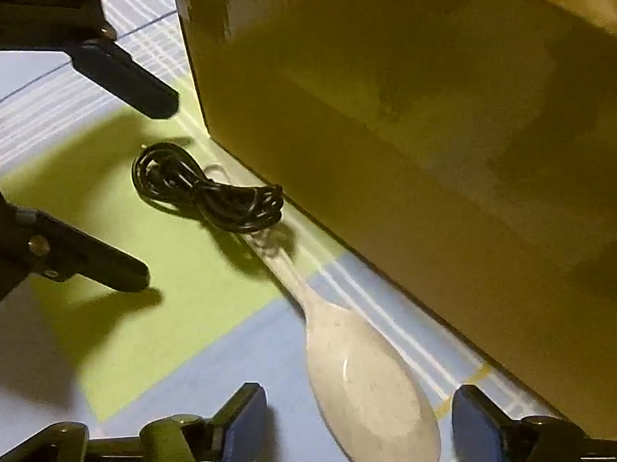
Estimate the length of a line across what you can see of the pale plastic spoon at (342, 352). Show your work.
Real size ≈ 2.7 cm
Endpoints: (308, 373), (378, 331)
Apparent size = √((378 - 308)² + (373 - 331)²) = 82 px
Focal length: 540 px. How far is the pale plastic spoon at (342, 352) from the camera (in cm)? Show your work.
Distance = focal length × real size / apparent size = 540 × 2.7 / 82 = 17.8 cm
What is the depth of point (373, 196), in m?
0.17
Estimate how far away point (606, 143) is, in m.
0.10
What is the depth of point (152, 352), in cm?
18.8
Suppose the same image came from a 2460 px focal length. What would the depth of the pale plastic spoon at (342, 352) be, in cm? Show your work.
Distance = focal length × real size / apparent size = 2460 × 2.7 / 82 = 81.0 cm
